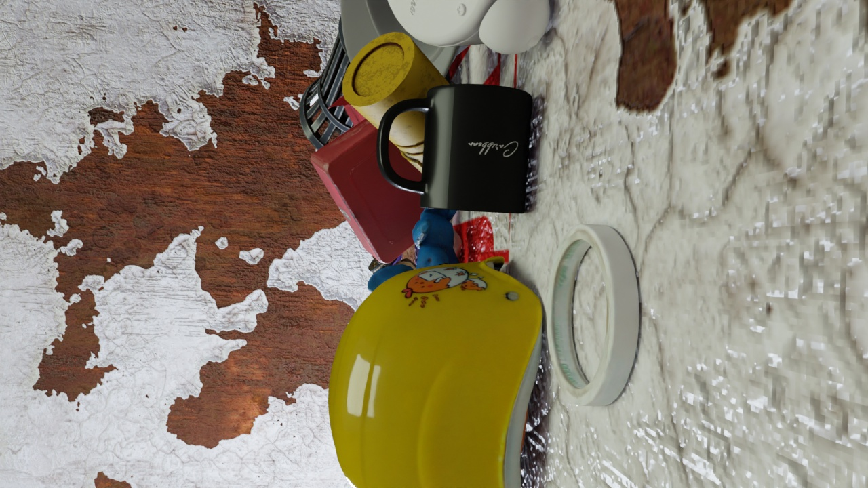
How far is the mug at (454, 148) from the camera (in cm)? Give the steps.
Edge pixels: (376, 148), (530, 148)
Real size: about 11.4 cm
Apparent size = 530 - 376 = 154 px
Focal length: about 620 px
Distance = focal length * real size / apparent size = 620 * 11.4 / 154 = 45.9 cm
